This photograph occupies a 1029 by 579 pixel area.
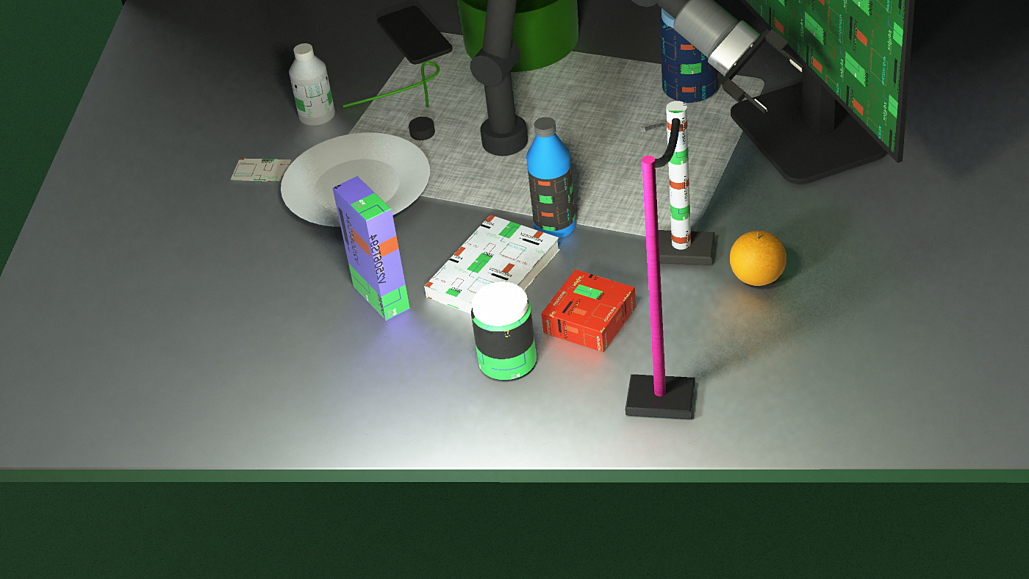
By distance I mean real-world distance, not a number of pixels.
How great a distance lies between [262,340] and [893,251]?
35.25 inches

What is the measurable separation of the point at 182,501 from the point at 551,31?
1.156 metres

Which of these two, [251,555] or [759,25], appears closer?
[759,25]

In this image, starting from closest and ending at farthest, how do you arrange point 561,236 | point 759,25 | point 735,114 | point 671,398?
point 671,398, point 561,236, point 735,114, point 759,25

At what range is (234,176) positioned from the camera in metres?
2.647

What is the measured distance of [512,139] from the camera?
2598 millimetres

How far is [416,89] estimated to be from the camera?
2775 mm

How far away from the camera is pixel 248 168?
2.658 m

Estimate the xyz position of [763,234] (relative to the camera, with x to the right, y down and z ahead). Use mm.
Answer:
(342, -76, 2323)

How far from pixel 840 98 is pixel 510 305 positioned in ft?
1.995

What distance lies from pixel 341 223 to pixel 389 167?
0.298 m

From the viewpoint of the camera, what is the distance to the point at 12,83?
4297 mm

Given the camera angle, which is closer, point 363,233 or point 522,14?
point 363,233

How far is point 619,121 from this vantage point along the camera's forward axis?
8.720ft

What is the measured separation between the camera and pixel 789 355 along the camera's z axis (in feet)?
7.360

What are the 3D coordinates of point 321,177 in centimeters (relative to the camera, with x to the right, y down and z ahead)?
(-29.9, -17.4, 261.7)

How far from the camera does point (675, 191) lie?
2327 millimetres
